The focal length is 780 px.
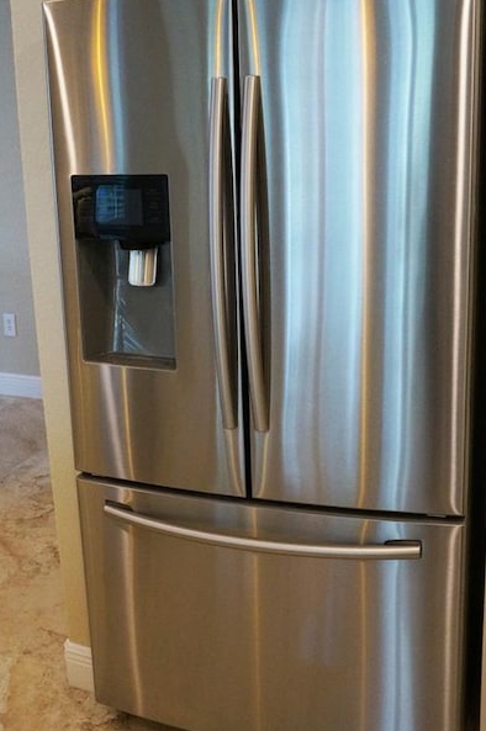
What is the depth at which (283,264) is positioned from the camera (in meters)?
1.52

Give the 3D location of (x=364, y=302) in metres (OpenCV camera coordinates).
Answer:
(0.23, -0.12, 1.48)

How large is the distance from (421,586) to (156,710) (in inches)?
30.1

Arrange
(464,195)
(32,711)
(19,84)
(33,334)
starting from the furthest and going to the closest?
(33,334)
(32,711)
(19,84)
(464,195)

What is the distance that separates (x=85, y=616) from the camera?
6.97 feet

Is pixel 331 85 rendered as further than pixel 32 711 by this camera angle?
No

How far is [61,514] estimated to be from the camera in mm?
2013

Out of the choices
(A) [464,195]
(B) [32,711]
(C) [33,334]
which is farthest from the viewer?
(C) [33,334]

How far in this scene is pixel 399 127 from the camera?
54.4 inches

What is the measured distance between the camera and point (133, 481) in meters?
1.80

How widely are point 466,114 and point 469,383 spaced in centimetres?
51

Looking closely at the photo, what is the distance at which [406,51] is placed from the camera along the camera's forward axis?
135cm

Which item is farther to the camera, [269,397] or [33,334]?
[33,334]

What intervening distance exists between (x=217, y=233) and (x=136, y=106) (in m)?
0.31

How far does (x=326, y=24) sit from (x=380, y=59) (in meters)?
0.12

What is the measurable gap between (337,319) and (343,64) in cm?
48

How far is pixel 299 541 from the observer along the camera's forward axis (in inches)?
65.0

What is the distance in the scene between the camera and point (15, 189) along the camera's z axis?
4246 millimetres

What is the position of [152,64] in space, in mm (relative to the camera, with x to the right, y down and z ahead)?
(-180, -598, 1507)

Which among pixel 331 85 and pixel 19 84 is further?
pixel 19 84

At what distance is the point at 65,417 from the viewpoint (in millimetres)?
1920

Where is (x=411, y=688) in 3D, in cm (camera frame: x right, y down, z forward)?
(36, 68, 169)

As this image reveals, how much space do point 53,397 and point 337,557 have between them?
79 centimetres
